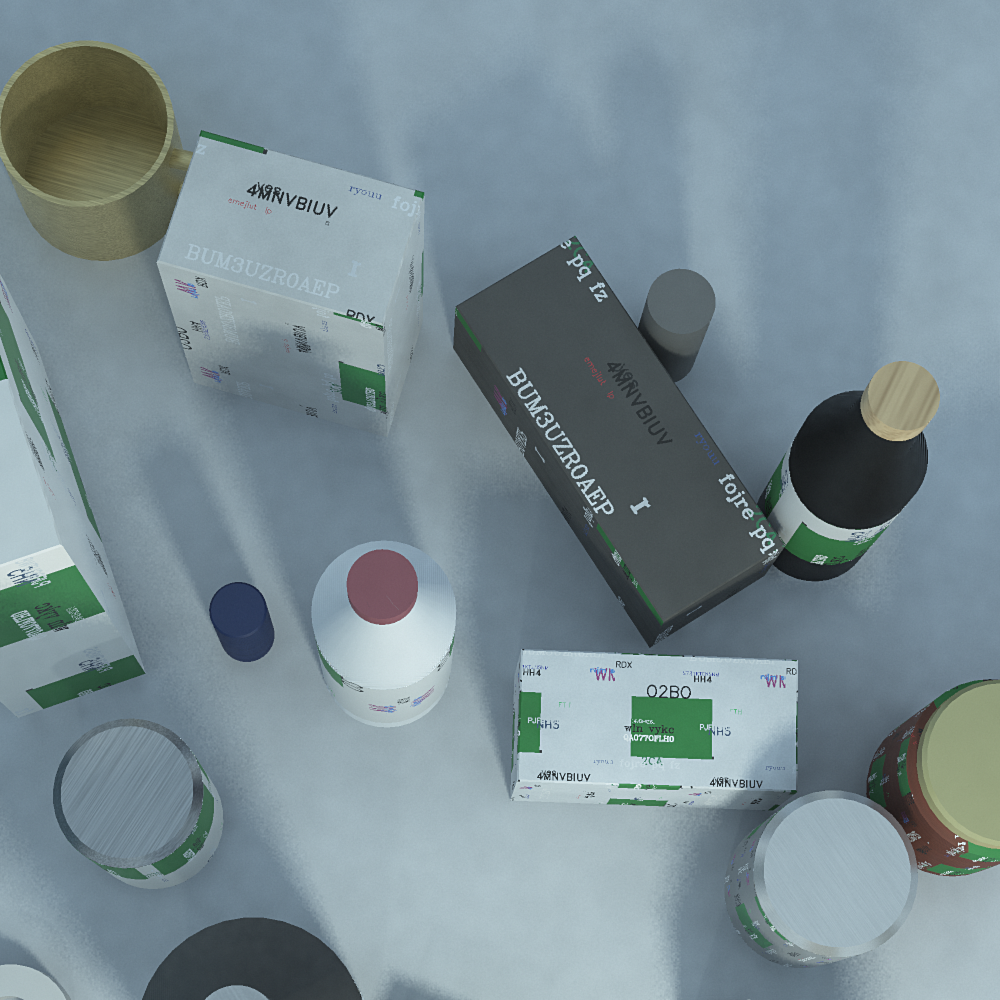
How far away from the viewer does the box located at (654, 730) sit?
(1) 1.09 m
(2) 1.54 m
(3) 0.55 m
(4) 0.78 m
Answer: 1
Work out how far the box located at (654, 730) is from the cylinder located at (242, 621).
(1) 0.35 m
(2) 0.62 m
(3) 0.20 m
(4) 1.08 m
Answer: 3
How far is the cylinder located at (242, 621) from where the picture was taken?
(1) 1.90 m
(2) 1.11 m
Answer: 2
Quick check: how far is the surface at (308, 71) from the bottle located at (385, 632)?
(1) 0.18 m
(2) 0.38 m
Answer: 2
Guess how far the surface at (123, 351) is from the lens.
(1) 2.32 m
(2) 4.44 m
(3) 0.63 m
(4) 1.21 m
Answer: 4
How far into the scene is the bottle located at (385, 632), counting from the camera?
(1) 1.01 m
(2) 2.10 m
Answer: 1
